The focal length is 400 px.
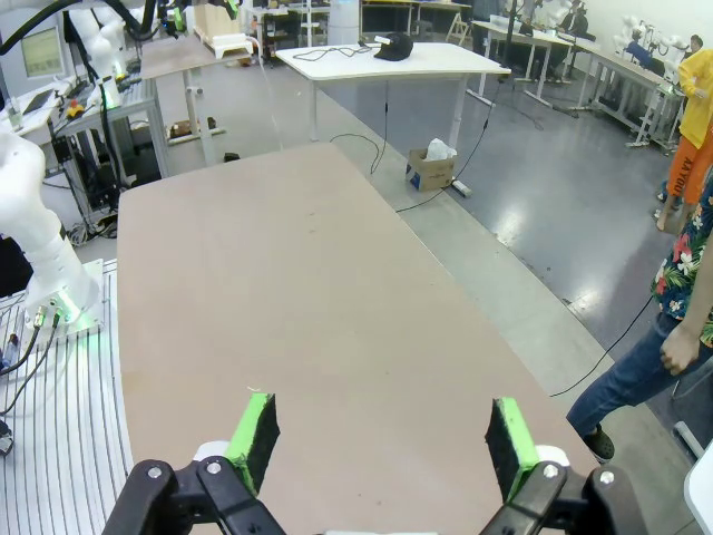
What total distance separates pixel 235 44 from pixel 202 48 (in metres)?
0.333

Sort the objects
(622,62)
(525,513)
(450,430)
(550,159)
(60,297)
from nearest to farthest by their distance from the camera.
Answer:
(525,513), (450,430), (60,297), (550,159), (622,62)

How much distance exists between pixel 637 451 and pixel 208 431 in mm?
1695

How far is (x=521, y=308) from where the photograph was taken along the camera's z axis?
188.1cm

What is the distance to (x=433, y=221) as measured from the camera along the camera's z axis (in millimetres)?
2337

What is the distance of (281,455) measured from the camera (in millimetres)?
488

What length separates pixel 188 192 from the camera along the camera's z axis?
91.1 cm

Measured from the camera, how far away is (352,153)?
114.05 inches

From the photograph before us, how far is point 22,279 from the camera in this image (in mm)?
1603

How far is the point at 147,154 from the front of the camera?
251.9 cm

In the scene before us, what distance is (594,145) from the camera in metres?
3.422

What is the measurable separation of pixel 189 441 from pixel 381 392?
0.282 metres

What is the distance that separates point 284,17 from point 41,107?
3583 mm

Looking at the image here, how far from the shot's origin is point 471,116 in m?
3.601

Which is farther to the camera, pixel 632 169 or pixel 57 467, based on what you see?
pixel 632 169

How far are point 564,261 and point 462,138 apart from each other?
1.570 m

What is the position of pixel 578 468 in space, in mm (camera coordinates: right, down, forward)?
(316, 266, 467)

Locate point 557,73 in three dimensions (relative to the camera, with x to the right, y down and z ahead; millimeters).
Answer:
(2853, -2970, 4656)

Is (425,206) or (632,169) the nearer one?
(425,206)

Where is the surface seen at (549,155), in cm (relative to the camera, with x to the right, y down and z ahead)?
(169.2, -110.9, 311.5)

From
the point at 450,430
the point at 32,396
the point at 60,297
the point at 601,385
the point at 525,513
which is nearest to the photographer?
the point at 525,513

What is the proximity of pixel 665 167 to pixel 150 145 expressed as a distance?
497.3cm

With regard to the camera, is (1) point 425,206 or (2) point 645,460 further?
(1) point 425,206
